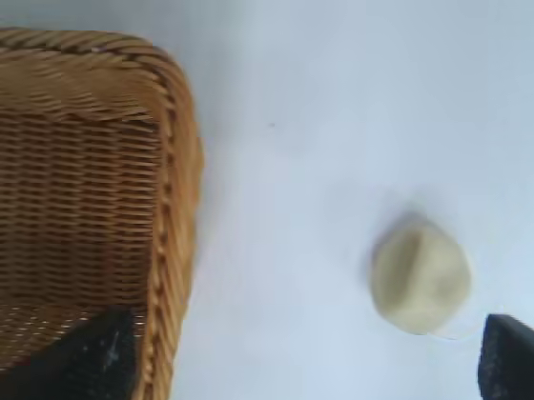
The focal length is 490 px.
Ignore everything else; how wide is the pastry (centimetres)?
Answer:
6.3 cm.
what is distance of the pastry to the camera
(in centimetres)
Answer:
28.2 cm.
